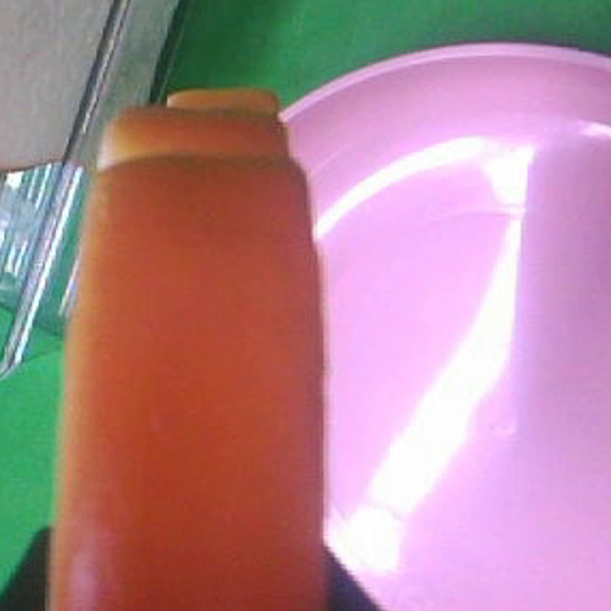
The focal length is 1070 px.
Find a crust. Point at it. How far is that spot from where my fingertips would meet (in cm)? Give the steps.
Where the fingertips would meet: at (152, 596), depth ≈ 12.0 cm
Crust: at (189, 466), depth ≈ 7.8 cm
Forward = object depth - fingertip depth = 7.8 - 12.0 = -4.2 cm
Right of the fingertips ≈ 0.3 cm
Down from the fingertips ≈ -2.0 cm
Distance = sqrt(forward^2 + right^2 + down^2) = sqrt((-4.2)^2 + 0.3^2 + (-2.0)^2) = 4.7 cm
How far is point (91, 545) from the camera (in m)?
0.08
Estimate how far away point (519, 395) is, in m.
0.31
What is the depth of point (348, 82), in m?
0.30
